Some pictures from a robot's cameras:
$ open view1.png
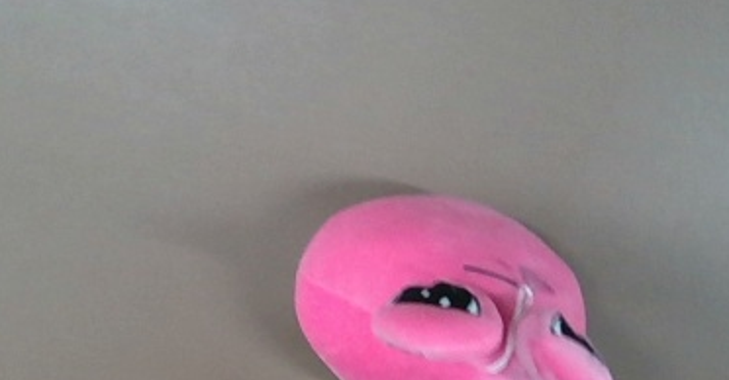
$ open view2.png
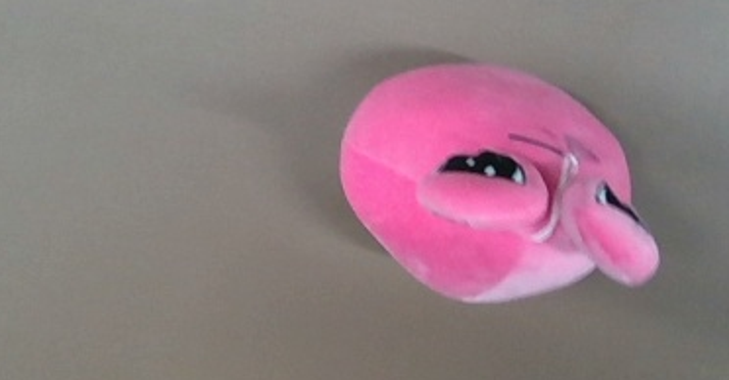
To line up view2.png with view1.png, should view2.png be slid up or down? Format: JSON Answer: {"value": "down"}
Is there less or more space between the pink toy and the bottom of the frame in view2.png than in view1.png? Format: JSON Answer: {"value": "more"}
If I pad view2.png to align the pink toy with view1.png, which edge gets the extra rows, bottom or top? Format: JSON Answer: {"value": "top"}
